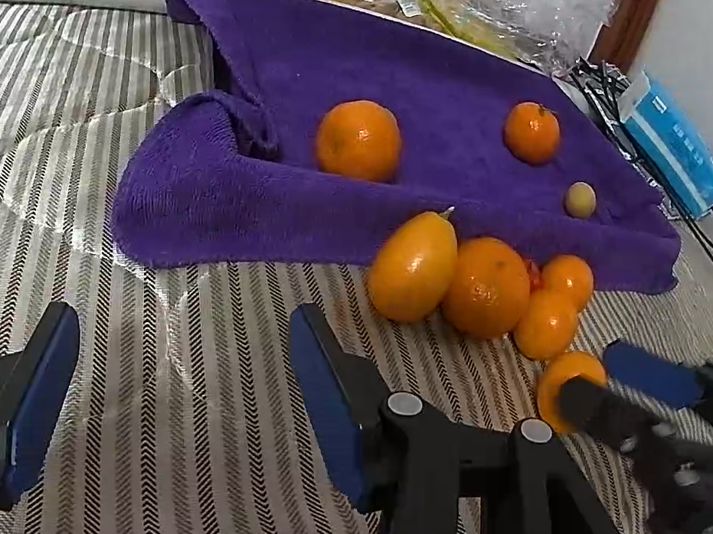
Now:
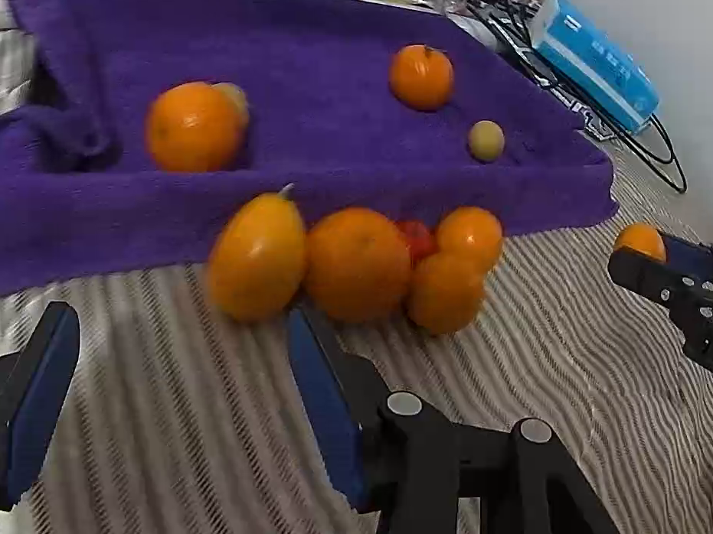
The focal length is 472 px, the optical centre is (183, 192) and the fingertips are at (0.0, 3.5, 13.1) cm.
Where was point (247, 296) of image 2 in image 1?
[401, 298]
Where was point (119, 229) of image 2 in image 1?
[297, 222]
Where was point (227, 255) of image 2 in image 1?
[391, 259]
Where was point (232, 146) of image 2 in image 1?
[392, 164]
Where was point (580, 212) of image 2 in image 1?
[650, 279]
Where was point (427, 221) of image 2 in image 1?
[538, 261]
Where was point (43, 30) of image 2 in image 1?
[214, 23]
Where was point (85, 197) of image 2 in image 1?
[275, 186]
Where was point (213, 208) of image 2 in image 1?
[380, 216]
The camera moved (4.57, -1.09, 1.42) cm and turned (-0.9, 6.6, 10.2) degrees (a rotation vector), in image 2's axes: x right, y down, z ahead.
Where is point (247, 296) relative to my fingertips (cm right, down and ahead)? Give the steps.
Match in image 1: (401, 298)
Lens distortion: too large to triangulate
Depth ≈ 14.6 cm
Right of the camera = (x − centre x) × depth / focal length = (247 − 183) × 14.6 / 472 = 2.0 cm
Down from the camera = (y − centre y) × depth / focal length = (296 − 192) × 14.6 / 472 = 3.2 cm
From the fingertips = (right, down, depth) − fingertips = (2.0, 3.2, 14.6) − (0.0, 3.5, 13.1) = (2.0, -0.3, 1.5) cm
If I closed now, would that point be between the fingertips? no
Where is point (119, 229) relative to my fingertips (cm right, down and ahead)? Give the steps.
Match in image 1: (297, 222)
Lens distortion: small
Without the rotation = (297, 222) rotated by (0.9, -6.6, -10.2) degrees = (244, 199)
Shift in x = 244 − 119 = 125 px
Pixels from centre = 244 − 183 = 61 px
Depth = (focal length × move right − pixels from centre × move ahead) / shift = (472 × 4.57 − 61 × 1.42) / 125 = (2157.04 − 86.62) / 125 = 2070.42 / 125 = 16.6 cm
Right of the camera = (x − centre x) × depth / focal length = (119 − 183) × 16.6 / 472 = -2.3 cm
Down from the camera = (y − centre y) × depth / focal length = (229 − 192) × 16.6 / 472 = 1.3 cm
From the fingertips = (right, down, depth) − fingertips = (-2.3, 1.3, 16.6) − (0.0, 3.5, 13.1) = (-2.3, -2.2, 3.5) cm
If I closed now, would that point be between the fingertips? no
